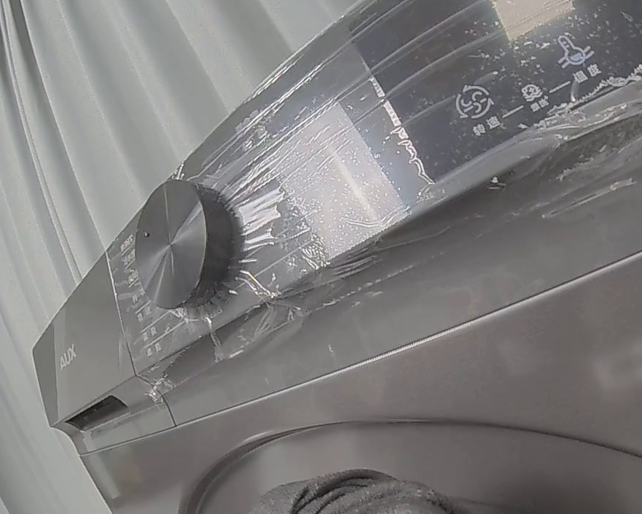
### Work out how far the spot at <393, 263> is from the camera's viewpoint. Answer in centimetres. Reply in plain English.
Looks like 13.4 cm.

### Distance from the spot at <289, 375> to the spot at <538, 484>, in centimetres? Reply in plain English.
Best guess: 11.7 cm.

### Estimate depth: the spot at <545, 214>. Answer in centimetres. Reply in plain English.
Its depth is about 11.0 cm.

### Depth estimate for the spot at <538, 484>, please. Answer in centimetres. Reply in plain English.
Around 12.5 cm.

